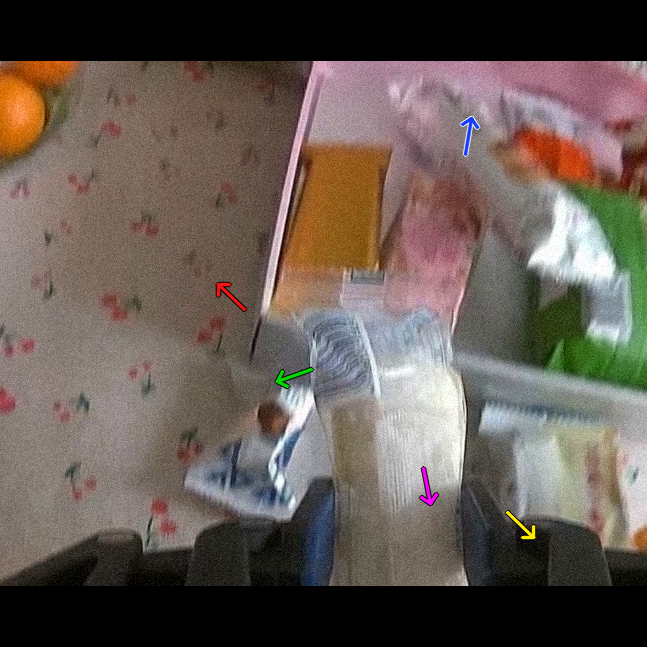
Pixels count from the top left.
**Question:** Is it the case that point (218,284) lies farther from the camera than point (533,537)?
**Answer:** yep

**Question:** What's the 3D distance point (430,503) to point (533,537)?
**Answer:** 1.5 inches

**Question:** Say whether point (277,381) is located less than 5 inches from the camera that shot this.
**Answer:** nope

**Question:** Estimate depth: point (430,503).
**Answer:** 5.4 inches

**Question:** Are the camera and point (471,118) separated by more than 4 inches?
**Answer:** yep

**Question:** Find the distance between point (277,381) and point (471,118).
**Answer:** 5.6 inches

